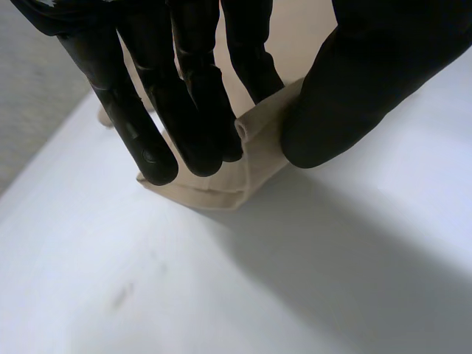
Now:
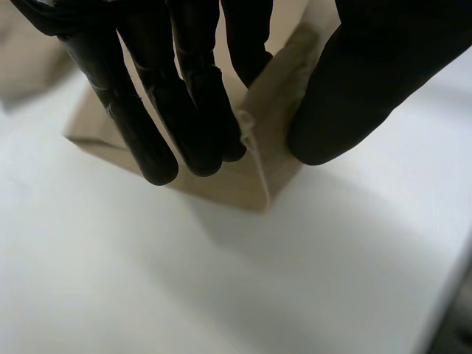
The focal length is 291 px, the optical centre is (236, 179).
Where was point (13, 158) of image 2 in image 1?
[157, 235]
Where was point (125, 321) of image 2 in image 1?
out of view
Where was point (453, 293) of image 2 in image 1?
out of view
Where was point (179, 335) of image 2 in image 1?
out of view
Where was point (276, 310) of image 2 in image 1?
out of view
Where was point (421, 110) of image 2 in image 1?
out of view
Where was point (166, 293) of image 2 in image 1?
out of view
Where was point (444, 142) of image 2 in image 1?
out of view
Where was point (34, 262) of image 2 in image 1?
out of view
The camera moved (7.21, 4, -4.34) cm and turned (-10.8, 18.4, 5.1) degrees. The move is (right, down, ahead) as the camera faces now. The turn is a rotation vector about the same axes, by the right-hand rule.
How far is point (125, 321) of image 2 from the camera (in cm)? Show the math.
Match in image 1: out of view, so can't triangulate
Depth ≈ 24.0 cm
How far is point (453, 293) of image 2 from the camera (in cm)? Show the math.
Match in image 1: out of view, so can't triangulate
Depth ≈ 20.0 cm
